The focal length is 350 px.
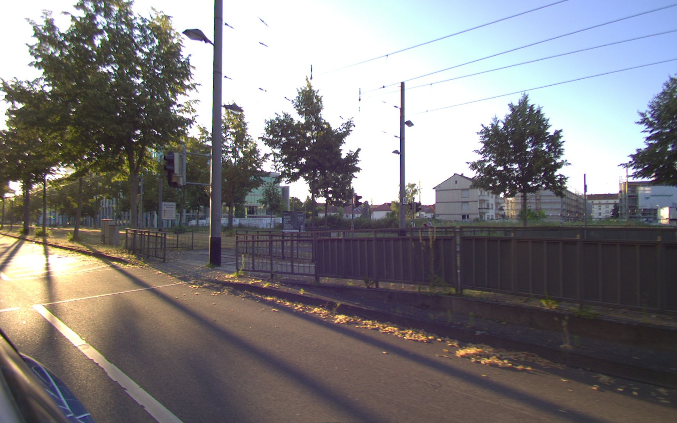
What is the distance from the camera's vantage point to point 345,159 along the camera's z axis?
24903 millimetres

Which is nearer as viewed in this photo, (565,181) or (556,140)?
(556,140)

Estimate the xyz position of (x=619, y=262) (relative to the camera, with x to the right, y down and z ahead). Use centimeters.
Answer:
(308, 54, 379)

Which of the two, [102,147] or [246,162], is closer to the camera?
[102,147]

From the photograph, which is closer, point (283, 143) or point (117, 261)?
point (117, 261)

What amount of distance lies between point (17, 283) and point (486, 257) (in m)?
10.5

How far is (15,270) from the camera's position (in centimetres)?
1091

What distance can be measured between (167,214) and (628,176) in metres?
61.0

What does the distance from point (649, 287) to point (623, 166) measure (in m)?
23.4

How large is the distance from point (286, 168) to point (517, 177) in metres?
17.1

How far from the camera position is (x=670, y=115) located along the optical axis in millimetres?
20600

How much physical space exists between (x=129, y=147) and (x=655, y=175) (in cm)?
2870

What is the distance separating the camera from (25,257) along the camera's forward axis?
1449cm

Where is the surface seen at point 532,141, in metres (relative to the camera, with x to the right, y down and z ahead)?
(13.74, -4.59, 24.21)

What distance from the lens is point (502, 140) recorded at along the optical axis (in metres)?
25.6

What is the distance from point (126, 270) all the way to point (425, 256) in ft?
30.1

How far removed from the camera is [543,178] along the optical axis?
2593 centimetres

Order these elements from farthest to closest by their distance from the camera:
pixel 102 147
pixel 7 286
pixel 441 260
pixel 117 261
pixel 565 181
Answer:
pixel 565 181, pixel 102 147, pixel 117 261, pixel 7 286, pixel 441 260

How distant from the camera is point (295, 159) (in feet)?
72.7

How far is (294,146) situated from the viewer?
2343 cm

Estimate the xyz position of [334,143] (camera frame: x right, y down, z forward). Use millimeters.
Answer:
(82, -4003, 21897)

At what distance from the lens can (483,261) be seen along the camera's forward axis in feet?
15.6

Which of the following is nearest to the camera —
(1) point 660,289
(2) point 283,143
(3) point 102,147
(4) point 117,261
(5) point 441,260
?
(1) point 660,289
